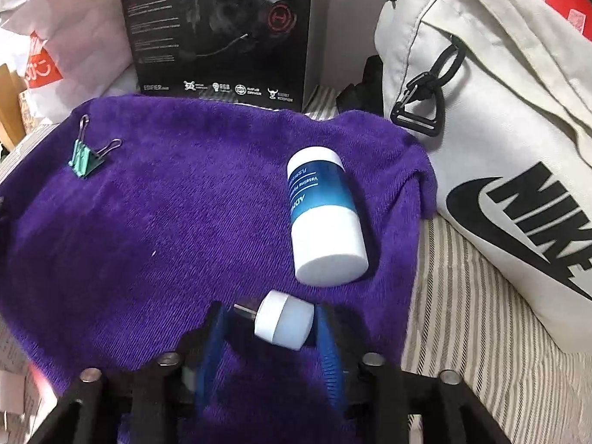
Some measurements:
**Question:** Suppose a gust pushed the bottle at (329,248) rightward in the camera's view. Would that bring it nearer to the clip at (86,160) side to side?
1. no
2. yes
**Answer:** 1

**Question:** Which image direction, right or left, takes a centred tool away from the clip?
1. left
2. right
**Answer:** 2

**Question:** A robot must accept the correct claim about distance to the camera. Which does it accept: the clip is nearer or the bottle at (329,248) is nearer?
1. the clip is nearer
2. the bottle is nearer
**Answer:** 2

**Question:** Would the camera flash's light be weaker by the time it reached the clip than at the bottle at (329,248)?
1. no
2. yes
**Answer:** 2

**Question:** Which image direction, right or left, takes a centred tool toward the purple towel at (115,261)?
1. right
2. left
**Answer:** 2

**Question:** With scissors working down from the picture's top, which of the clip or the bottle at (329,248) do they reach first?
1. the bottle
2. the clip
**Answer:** 2

